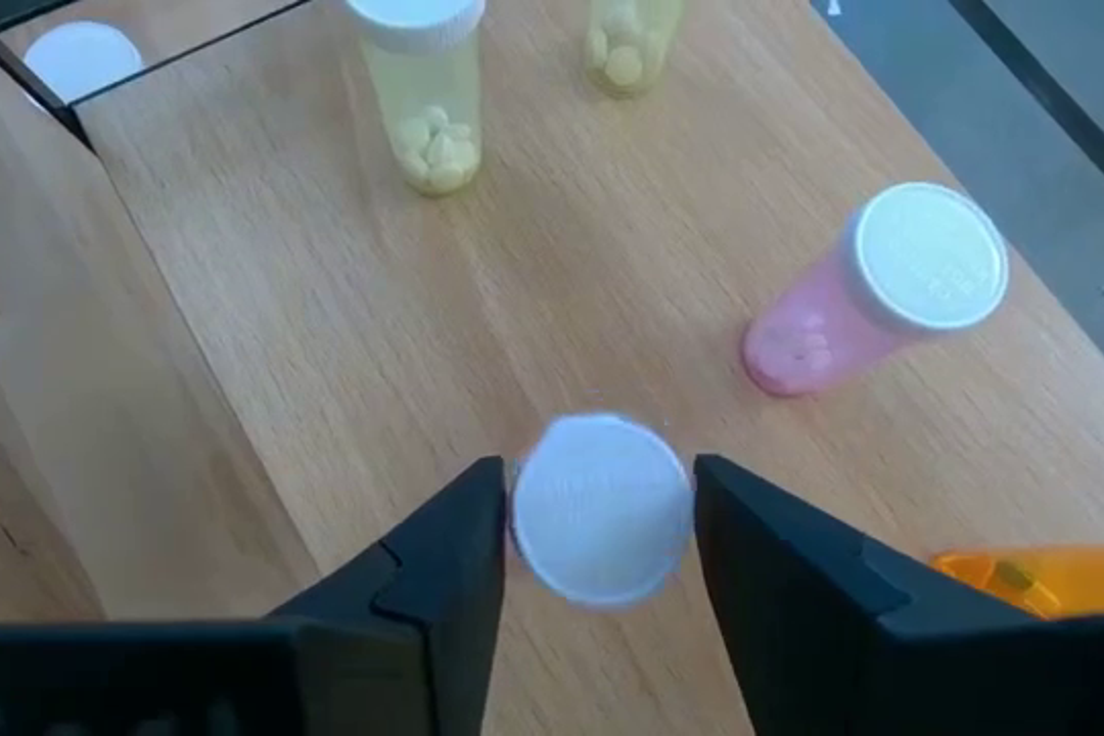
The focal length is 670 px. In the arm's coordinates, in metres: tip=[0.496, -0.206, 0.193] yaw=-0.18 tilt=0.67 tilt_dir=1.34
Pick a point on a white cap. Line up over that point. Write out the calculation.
White cap: pixel (593, 461)
Spot straight below the gripper: (612, 483)
Offset right in the image ≈ -0.004 m
Offset up in the image ≈ 0.001 m
Image right, in the arm's axes = (cos(yaw), sin(yaw)) = (cos(-0.18), sin(-0.18)) = (0.984, -0.179)
Image up, in the arm's axes = (-sin(yaw), cos(yaw)) = (0.179, 0.984)
Move = offset right × image right + offset up × image up = -0.004 × (0.984, -0.179) + 0.001 × (0.179, 0.984) = (-0.004, 0.002) m
New position = tip + move = (0.496, -0.206) + (-0.004, 0.002) = (0.492, -0.204) m
Distance to move = √((-0.004)² + 0.002²) = 0.004 m
Lined up before the move (within 0.02 m)? 0.004 < 0.02, so yes
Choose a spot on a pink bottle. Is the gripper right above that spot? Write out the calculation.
Pink bottle: pixel (878, 287)
Spot straight below the gripper: (612, 483)
Offset right in the image ≈ 0.041 m
Offset up in the image ≈ 0.030 m
Image right, in the arm's axes = (cos(yaw), sin(yaw)) = (cos(-0.18), sin(-0.18)) = (0.984, -0.179)
Image up, in the arm's axes = (-sin(yaw), cos(yaw)) = (0.179, 0.984)
Move = offset right × image right + offset up × image up = 0.041 × (0.984, -0.179) + 0.030 × (0.179, 0.984) = (0.046, 0.022) m
New position = tip + move = (0.496, -0.206) + (0.046, 0.022) = (0.542, -0.184) m
Distance to move = √(0.046² + 0.022²) = 0.051 m
Lined up (within 0.02 m)? 0.051 ≥ 0.02, so no
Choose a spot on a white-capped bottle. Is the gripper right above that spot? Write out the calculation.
White-capped bottle: pixel (593, 508)
Spot straight below the gripper: (612, 483)
Offset right in the image ≈ -0.004 m
Offset up in the image ≈ -0.005 m
Image right, in the arm's axes = (cos(yaw), sin(yaw)) = (cos(-0.18), sin(-0.18)) = (0.984, -0.179)
Image up, in the arm's axes = (-sin(yaw), cos(yaw)) = (0.179, 0.984)
Move = offset right × image right + offset up × image up = -0.004 × (0.984, -0.179) + (-0.005) × (0.179, 0.984) = (-0.005, -0.004) m
New position = tip + move = (0.496, -0.206) + (-0.005, -0.004) = (0.491, -0.210) m
Distance to move = √((-0.005)² + (-0.004)²) = 0.006 m
Lined up (within 0.02 m)? 0.006 < 0.02, so yes
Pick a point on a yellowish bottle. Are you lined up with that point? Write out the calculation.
Yellowish bottle: pixel (424, 93)
Spot straight below the gripper: (612, 483)
Offset right in the image ≈ -0.036 m
Offset up in the image ≈ 0.081 m
Image right, in the arm's axes = (cos(yaw), sin(yaw)) = (cos(-0.18), sin(-0.18)) = (0.984, -0.179)
Image up, in the arm's axes = (-sin(yaw), cos(yaw)) = (0.179, 0.984)
Move = offset right × image right + offset up × image up = -0.036 × (0.984, -0.179) + 0.081 × (0.179, 0.984) = (-0.021, 0.086) m
New position = tip + move = (0.496, -0.206) + (-0.021, 0.086) = (0.475, -0.120) m
Distance to move = √((-0.021)² + 0.086²) = 0.089 m
Lined up (within 0.02 m)? 0.089 ≥ 0.02, so no
